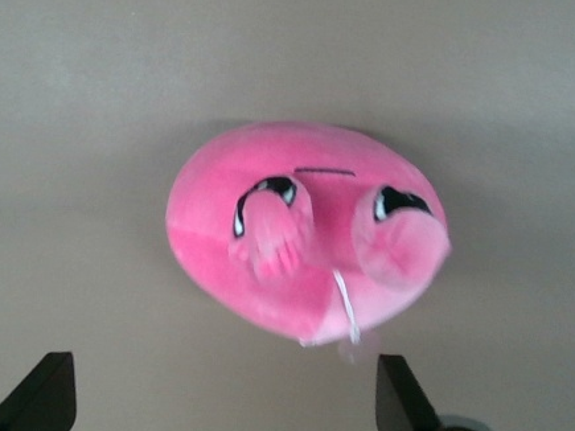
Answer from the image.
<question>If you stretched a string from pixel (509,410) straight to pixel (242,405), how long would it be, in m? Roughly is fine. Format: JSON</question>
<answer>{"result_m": 0.24}</answer>
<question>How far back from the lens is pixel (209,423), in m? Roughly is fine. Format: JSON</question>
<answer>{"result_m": 0.46}</answer>
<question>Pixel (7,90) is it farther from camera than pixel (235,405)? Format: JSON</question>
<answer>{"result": false}</answer>
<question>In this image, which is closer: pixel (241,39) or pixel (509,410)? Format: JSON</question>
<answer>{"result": "pixel (241,39)"}</answer>
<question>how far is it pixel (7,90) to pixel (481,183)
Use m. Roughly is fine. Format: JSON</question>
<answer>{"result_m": 0.39}</answer>
